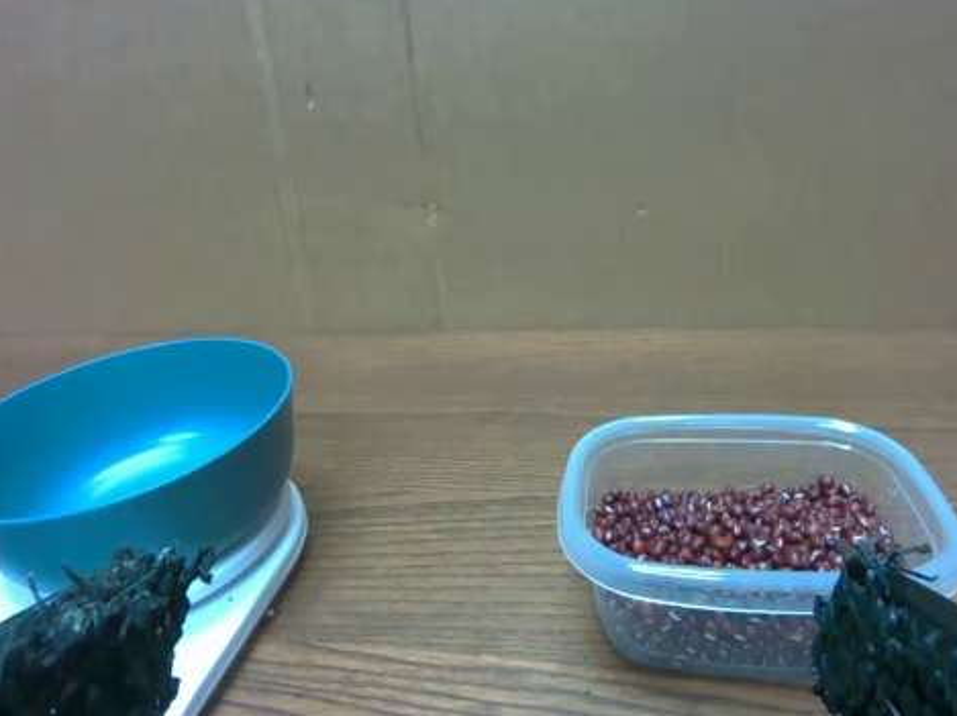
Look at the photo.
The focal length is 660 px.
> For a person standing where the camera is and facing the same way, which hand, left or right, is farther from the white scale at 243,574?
Right
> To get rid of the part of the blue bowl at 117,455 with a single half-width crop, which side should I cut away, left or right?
Left
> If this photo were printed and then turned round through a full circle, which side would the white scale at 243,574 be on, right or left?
Left
